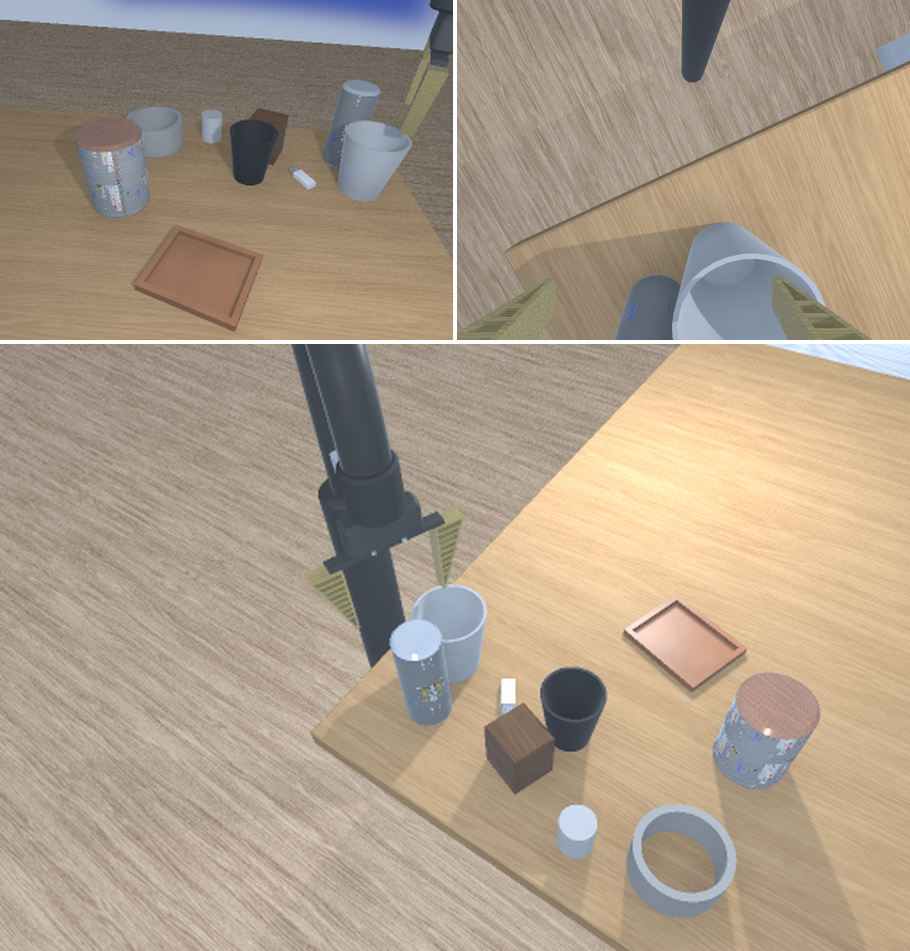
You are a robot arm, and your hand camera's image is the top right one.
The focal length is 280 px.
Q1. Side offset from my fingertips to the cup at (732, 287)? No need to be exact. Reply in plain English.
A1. Laterally, the cup at (732, 287) lies away from the gripper tips by 5 centimeters to the right.

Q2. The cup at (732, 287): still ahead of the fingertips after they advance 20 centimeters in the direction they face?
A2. no

